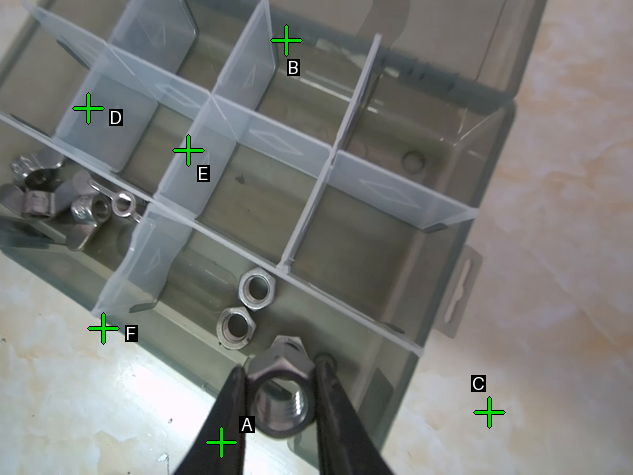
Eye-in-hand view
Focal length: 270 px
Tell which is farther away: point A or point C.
Point C.

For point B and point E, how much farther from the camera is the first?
3.4 cm.

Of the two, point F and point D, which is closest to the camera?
Point D.

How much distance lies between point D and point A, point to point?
18.1 cm.

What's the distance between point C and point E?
22.7 cm.

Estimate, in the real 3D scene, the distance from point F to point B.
22.5 cm.

